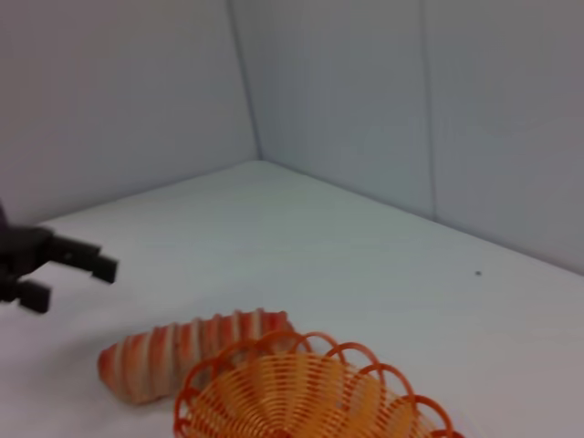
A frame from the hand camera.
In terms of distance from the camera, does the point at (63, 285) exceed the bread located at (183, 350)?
yes
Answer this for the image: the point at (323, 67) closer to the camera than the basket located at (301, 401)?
no
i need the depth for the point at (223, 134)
around 0.915 m
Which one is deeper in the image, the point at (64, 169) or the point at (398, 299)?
the point at (64, 169)
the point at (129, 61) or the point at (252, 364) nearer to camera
the point at (252, 364)
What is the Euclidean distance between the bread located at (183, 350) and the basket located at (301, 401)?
around 0.095 m
